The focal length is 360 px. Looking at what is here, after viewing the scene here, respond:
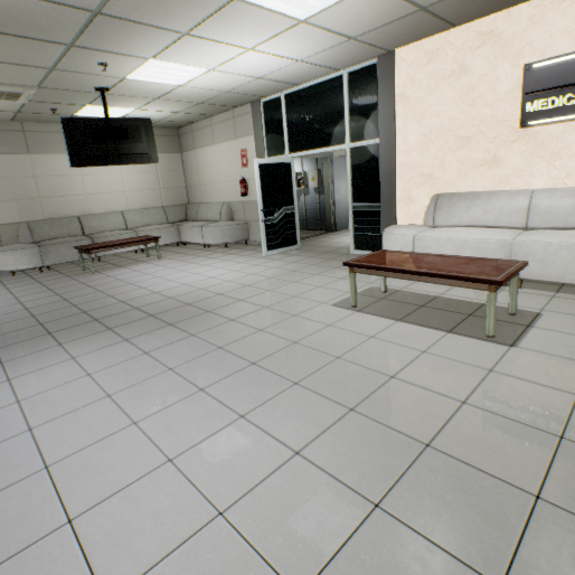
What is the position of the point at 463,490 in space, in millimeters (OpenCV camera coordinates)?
(810, 930, 1692)

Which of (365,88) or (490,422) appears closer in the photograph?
(490,422)

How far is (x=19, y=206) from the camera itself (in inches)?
319

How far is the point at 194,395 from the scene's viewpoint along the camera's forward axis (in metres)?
2.64

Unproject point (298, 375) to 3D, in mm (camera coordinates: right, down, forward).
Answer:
(81, 671, 2793)

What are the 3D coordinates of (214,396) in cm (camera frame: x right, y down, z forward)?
(-53, 78, 261)

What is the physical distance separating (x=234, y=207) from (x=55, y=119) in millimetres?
4425

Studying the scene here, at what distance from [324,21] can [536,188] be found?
339 centimetres

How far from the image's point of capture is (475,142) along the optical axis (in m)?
4.94

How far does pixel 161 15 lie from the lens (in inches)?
145

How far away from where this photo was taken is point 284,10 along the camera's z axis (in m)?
3.83

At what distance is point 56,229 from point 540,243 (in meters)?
9.50

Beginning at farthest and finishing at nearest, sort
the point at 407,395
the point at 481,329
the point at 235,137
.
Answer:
the point at 235,137 > the point at 481,329 > the point at 407,395

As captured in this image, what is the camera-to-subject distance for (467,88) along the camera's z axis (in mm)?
4836

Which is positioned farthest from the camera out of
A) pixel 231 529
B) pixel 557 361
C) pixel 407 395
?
pixel 557 361

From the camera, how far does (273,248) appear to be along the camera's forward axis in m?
7.67

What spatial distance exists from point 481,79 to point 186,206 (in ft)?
27.4

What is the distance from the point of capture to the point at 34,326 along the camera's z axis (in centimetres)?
444

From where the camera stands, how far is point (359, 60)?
5721 millimetres

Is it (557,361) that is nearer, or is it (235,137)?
(557,361)

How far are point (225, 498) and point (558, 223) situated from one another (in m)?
4.71

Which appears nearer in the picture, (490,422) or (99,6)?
(490,422)

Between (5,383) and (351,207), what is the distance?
5.68 meters
